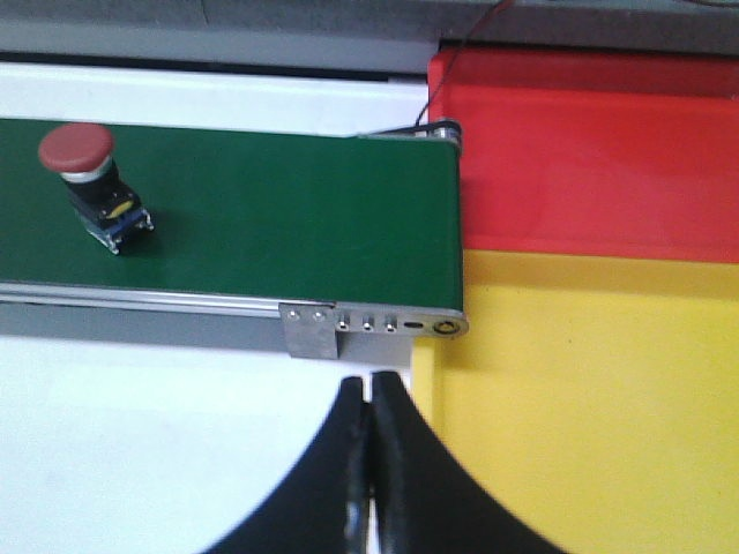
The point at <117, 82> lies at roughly 57.5 cm from the camera.
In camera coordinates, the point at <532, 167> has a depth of 49.9 cm.
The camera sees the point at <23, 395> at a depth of 37.8 cm.
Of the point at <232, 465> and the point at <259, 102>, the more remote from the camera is the point at <259, 102>.
